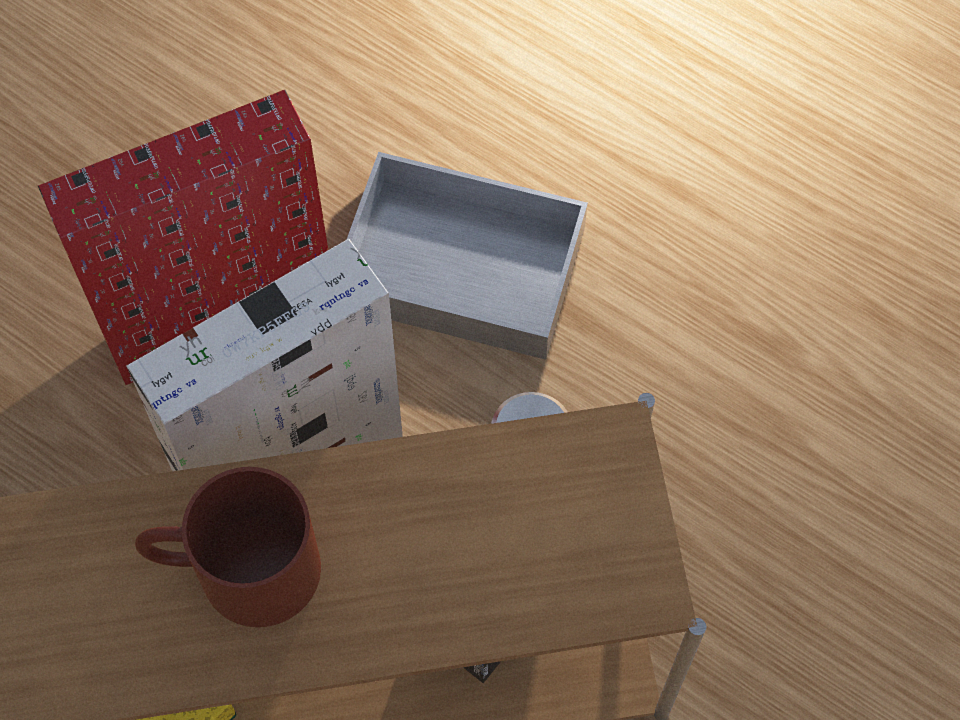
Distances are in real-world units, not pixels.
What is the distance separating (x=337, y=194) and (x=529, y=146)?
0.188 meters

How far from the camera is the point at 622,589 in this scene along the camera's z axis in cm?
117.2

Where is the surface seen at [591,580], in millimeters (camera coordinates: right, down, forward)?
(77, 152, 1174)

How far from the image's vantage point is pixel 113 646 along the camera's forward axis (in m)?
1.153

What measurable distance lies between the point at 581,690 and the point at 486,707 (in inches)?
3.09

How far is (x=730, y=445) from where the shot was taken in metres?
1.486

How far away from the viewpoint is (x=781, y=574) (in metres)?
1.436

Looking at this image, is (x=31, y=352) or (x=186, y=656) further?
(x=31, y=352)

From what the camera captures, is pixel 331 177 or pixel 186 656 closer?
pixel 186 656

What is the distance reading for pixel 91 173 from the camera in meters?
1.292

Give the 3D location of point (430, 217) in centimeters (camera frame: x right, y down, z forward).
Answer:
(-4.6, -13.2, 158.0)

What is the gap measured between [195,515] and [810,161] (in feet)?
2.490

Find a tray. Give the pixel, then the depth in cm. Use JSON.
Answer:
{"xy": [468, 252], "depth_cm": 156.4}

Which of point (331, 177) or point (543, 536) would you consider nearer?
point (543, 536)

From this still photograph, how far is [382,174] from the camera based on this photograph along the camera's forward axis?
1582mm

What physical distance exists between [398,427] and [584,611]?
1.051 ft

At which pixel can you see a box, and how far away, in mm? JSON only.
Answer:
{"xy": [190, 223], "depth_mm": 1332}

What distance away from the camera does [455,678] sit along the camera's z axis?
138.9cm

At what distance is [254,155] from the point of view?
130.0 cm
